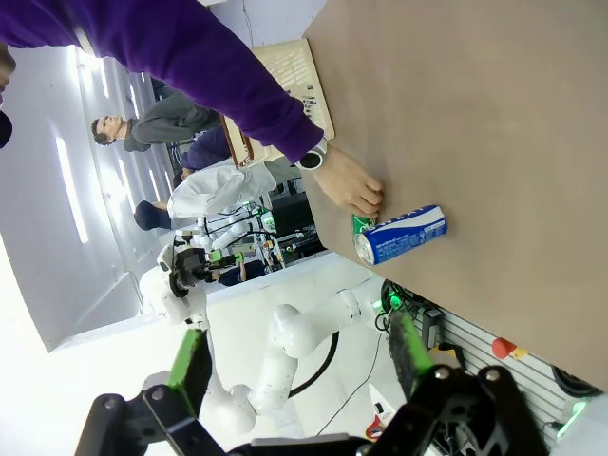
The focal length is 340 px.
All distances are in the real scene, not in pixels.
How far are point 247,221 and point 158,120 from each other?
5.205ft

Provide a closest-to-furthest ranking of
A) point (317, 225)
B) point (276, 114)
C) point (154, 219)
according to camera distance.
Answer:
point (276, 114) → point (317, 225) → point (154, 219)

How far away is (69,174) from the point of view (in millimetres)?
2887

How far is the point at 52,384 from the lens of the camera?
1.250m

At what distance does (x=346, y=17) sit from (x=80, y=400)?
183.7 cm

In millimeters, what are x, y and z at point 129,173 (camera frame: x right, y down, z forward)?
(-2693, -950, 4728)

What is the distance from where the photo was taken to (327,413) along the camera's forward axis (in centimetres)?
131.9

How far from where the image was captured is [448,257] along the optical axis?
19.65 inches

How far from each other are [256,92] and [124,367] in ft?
4.601

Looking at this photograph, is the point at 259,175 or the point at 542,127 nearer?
the point at 542,127

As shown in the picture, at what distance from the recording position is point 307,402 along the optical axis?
1308 mm

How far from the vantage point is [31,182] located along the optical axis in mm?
2202

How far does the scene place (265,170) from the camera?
2.057 m

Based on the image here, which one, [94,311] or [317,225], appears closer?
[317,225]

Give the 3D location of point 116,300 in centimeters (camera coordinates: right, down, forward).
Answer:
(-203.6, 71.0, 326.1)

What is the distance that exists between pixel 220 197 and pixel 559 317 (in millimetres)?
1828

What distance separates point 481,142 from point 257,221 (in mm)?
2999

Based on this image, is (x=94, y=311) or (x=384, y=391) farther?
(x=94, y=311)

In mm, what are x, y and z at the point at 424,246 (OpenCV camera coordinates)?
(205, 20, 561)

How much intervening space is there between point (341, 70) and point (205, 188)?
1.455 metres

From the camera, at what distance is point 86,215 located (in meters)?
3.123

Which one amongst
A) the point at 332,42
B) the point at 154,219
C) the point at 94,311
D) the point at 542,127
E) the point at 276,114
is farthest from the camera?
the point at 94,311

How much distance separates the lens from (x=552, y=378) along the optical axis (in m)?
0.460
